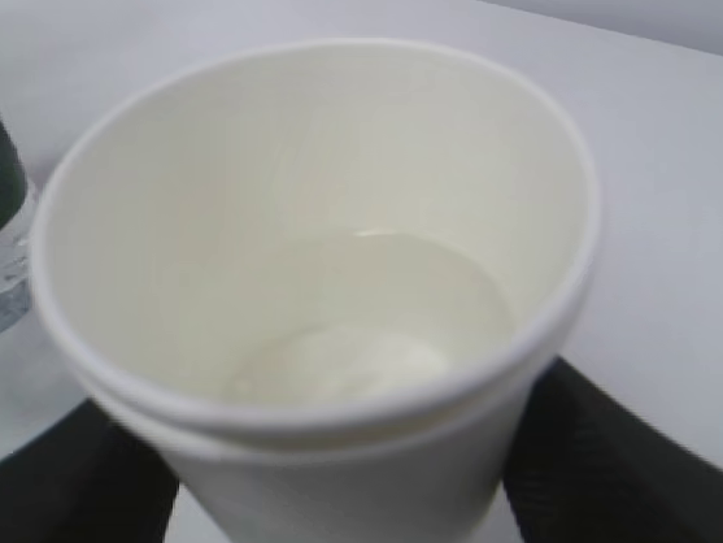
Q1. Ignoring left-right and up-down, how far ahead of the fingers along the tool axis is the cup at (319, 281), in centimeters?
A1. Around 1.6 centimetres to go.

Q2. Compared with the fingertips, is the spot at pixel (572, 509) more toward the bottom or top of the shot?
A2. The spot at pixel (572, 509) is nearer the bottom of the shot than the fingertips.

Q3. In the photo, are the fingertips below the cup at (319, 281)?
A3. Yes.

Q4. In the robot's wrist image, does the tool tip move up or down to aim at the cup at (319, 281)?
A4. That's a move up.

